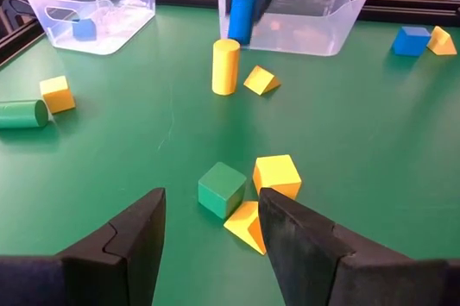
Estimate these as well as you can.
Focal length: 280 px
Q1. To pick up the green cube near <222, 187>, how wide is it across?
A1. 3.9 cm.

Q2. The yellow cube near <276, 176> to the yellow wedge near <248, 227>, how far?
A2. 4.9 cm.

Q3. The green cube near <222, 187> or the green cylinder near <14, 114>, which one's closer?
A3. The green cube.

